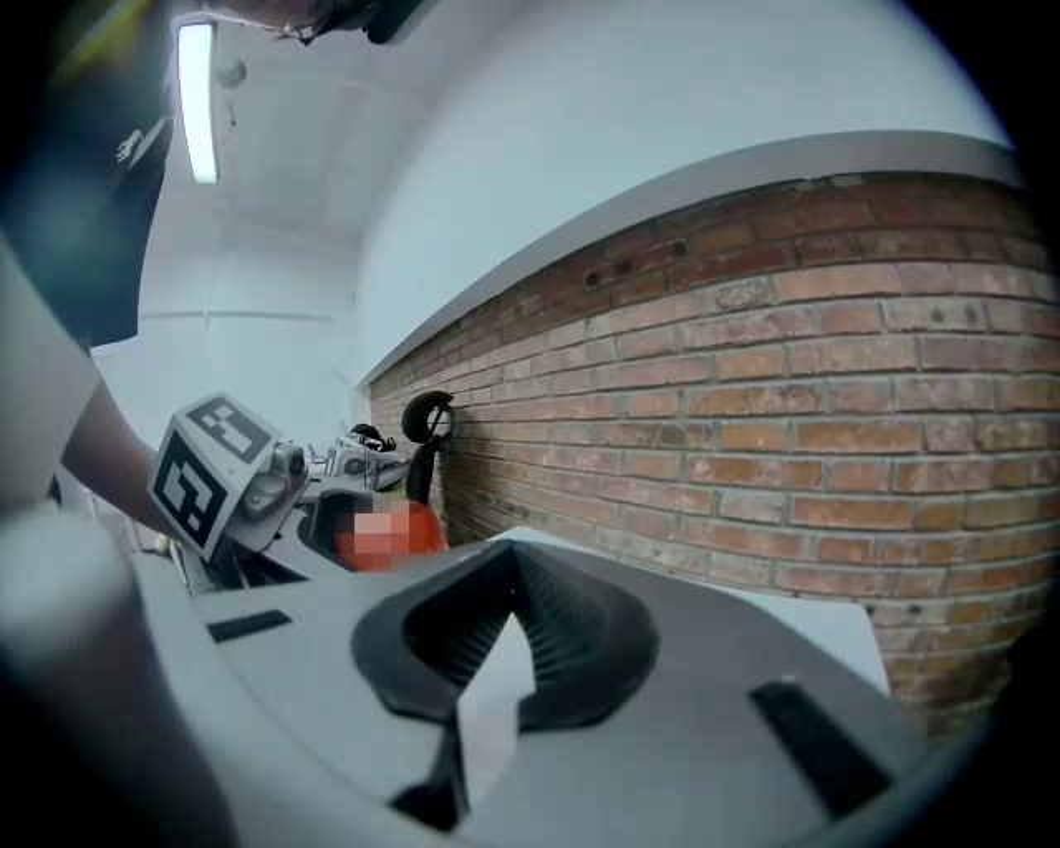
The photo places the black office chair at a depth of 80.4 cm.
